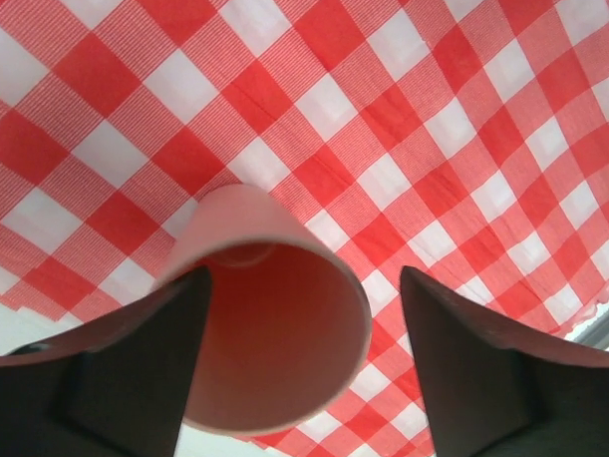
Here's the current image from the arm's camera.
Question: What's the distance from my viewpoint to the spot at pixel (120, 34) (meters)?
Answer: 0.204 m

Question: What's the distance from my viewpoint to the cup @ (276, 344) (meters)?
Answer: 0.189 m

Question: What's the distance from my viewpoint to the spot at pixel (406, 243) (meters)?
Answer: 0.284 m

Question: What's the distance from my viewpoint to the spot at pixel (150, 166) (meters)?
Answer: 0.230 m

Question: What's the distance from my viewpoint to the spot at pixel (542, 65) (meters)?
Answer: 0.254 m

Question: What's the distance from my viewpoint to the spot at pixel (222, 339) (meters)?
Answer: 0.192 m

